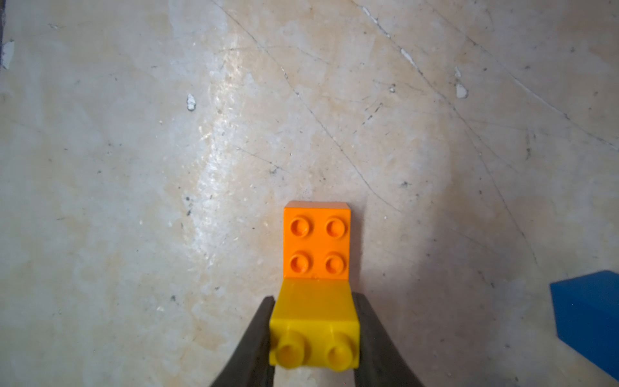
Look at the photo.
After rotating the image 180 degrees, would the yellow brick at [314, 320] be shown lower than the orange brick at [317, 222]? No
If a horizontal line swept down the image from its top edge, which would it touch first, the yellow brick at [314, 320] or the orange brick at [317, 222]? The orange brick
